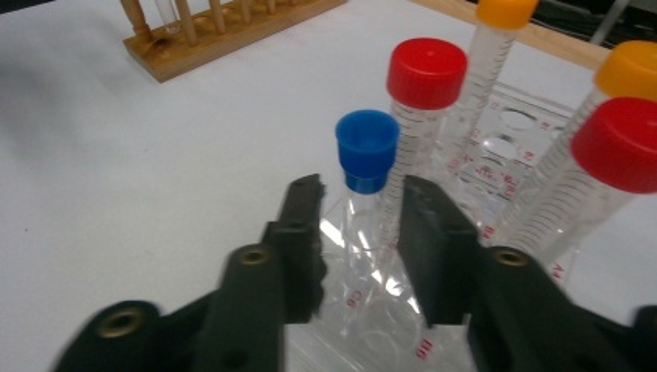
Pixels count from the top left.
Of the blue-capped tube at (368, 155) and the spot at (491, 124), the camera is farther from the spot at (491, 124).
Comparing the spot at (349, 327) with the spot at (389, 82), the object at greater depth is the spot at (349, 327).
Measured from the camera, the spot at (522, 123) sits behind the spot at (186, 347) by 0.096 m.
